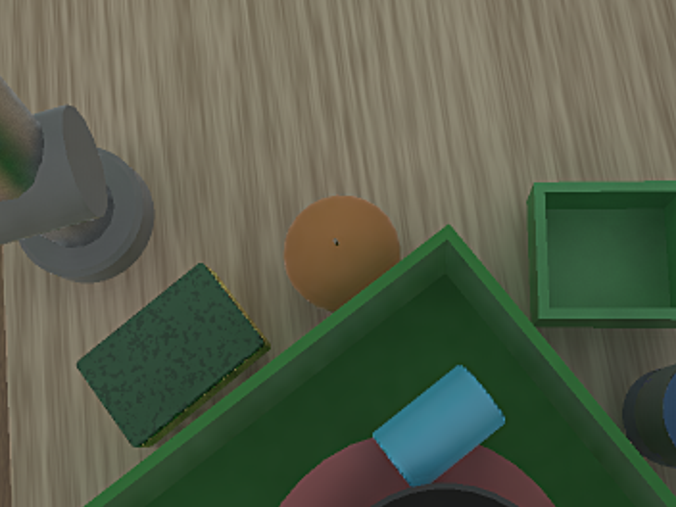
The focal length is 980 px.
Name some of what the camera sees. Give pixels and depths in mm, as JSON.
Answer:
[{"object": "bin", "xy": [613, 254], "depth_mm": 642}, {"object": "cylinder", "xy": [438, 427], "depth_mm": 518}]

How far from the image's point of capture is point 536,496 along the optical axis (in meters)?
0.56

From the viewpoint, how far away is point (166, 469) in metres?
0.57

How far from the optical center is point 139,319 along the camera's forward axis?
0.63 m

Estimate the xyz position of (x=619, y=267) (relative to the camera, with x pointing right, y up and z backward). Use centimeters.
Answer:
(18.0, -0.8, -64.0)

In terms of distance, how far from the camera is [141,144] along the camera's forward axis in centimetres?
69.0

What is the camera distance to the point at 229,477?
64.1cm

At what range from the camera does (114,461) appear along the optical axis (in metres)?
0.65

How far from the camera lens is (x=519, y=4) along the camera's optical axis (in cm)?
68.1

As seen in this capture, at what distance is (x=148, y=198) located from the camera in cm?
66.7
